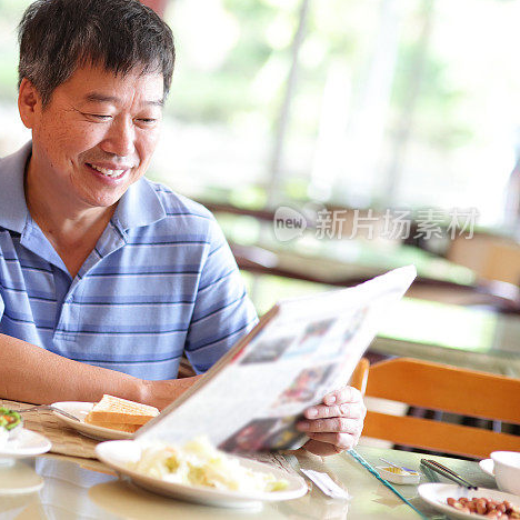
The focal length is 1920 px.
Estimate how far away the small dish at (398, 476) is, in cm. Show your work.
Opposite edges: (376, 467), (420, 477)
Physical size ≈ 5.2 cm
Size in pixels = √((420 − 376)² + (477 − 467)²) = 45 px
Depth = focal length × physical size ÷ size in pixels = 1920 × 5.2 ÷ 45 = 221.9 cm
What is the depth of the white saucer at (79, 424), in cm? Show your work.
Opposite edges: (49, 405), (133, 435)
Physical size ≈ 9.8 cm
Size in pixels = √((133 − 49)² + (435 − 405)²) = 89 px
Depth = focal length × physical size ÷ size in pixels = 1920 × 9.8 ÷ 89 = 211.4 cm
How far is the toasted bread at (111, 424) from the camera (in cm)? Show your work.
Opposite edges: (84, 419), (145, 422)
Physical size ≈ 6.8 cm
Size in pixels = √((145 − 84)² + (422 − 419)²) = 61 px
Depth = focal length × physical size ÷ size in pixels = 1920 × 6.8 ÷ 61 = 214.0 cm
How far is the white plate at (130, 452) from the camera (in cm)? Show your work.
Opposite edges: (96, 458), (307, 492)
Physical size ≈ 21.6 cm
Size in pixels = √((307 − 96)² + (492 − 458)²) = 214 px
Depth = focal length × physical size ÷ size in pixels = 1920 × 21.6 ÷ 214 = 193.8 cm
